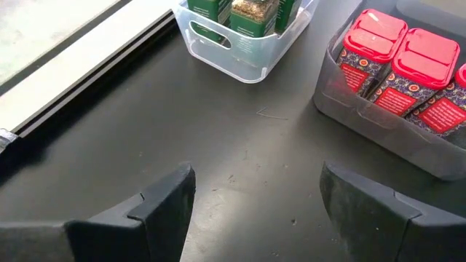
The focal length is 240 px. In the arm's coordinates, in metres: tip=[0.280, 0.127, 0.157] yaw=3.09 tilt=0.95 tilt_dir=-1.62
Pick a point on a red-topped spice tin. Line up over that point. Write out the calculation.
Red-topped spice tin: at (439, 116)
Where the gripper would land: (246, 235)
Gap right in the picture ≈ 0.197 m
Gap up in the picture ≈ 0.102 m
Picture right, in the arm's axes = (cos(yaw), sin(yaw)) = (cos(3.09), sin(3.09)) = (-0.999, 0.052)
Picture up, in the arm's axes = (-sin(yaw), cos(yaw)) = (-0.052, -0.999)
Move = gap right × picture right + gap up × picture up = 0.197 × (-0.999, 0.052) + 0.102 × (-0.052, -0.999) = (-0.202, -0.092) m
Goal = tip + move = (0.280, 0.127) + (-0.202, -0.092) = (0.078, 0.035) m
Length of the move = √((-0.202)² + (-0.092)²) = 0.222 m
Lined up before moving (within 0.02 m)? 0.222 ≥ 0.02, so no
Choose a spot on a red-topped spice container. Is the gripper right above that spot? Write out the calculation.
Red-topped spice container: at (374, 36)
Where the gripper would land: (246, 235)
Gap right in the picture ≈ 0.125 m
Gap up in the picture ≈ 0.159 m
Picture right, in the arm's axes = (cos(yaw), sin(yaw)) = (cos(3.09), sin(3.09)) = (-0.999, 0.052)
Picture up, in the arm's axes = (-sin(yaw), cos(yaw)) = (-0.052, -0.999)
Move = gap right × picture right + gap up × picture up = 0.125 × (-0.999, 0.052) + 0.159 × (-0.052, -0.999) = (-0.133, -0.152) m
Goal = tip + move = (0.280, 0.127) + (-0.133, -0.152) = (0.147, -0.025) m
Length of the move = √((-0.133)² + (-0.152)²) = 0.202 m
Lined up (within 0.02 m)? 0.202 ≥ 0.02, so no
